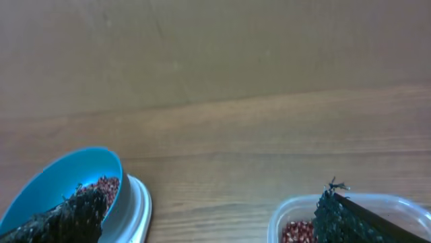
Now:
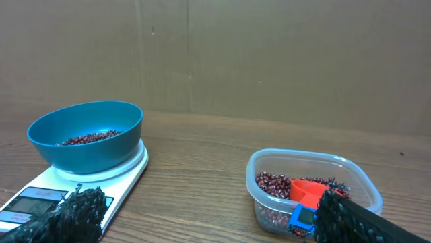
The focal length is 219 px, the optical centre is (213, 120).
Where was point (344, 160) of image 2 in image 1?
[411, 205]
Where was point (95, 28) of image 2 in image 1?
[40, 33]
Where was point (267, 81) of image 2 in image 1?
[278, 49]
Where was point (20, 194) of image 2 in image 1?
out of view
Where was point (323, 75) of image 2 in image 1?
[360, 24]
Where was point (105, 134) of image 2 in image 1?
[95, 187]
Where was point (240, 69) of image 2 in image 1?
[237, 43]
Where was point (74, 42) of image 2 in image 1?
[27, 56]
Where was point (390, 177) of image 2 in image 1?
out of view
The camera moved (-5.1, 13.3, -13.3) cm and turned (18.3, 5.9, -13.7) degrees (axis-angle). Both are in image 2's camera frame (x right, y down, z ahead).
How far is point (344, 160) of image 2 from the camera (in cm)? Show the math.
Same point in image 1: (411, 205)
Lens distortion: small
With the camera's turn undone = (411, 205) rotated by (-18.3, -5.9, 13.7) degrees = (376, 340)
Parallax in y = 340 - 160 = 180 px
Pixels from centre = 340 - 120 = 220 px
Depth = (focal length * move down - pixels from centre * move ahead) / parallax = (219 * 13.3 - 220 * (-13.3)) / 180 = (2912.7 - (-2926)) / 180 = 5838.7 / 180 = 32.4 cm
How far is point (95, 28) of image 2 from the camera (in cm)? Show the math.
Same point in image 1: (40, 33)
Lens distortion: small
With the camera's turn undone = (40, 33) rotated by (-18.3, -5.9, 13.7) degrees = (38, 63)
Parallax in x = 38 - 95 = -57 px
Pixels from centre = 38 - 213 = -175 px
Depth = (focal length * move right - pixels from centre * move ahead) / parallax = (219 * (-5.1) - (-175) * (-13.3)) / (-57) = (-1116.9 - 2327.5) / (-57) = -3444.4 / (-57) = 60.4 cm
